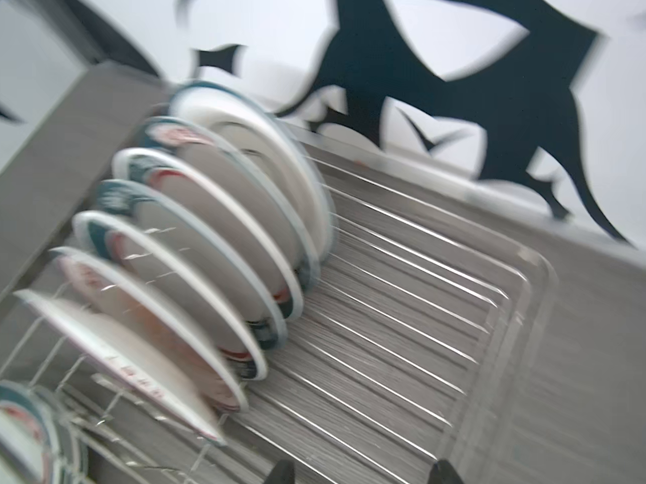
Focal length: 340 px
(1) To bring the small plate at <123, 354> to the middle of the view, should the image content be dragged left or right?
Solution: Right
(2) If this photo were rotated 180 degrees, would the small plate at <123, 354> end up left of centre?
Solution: No
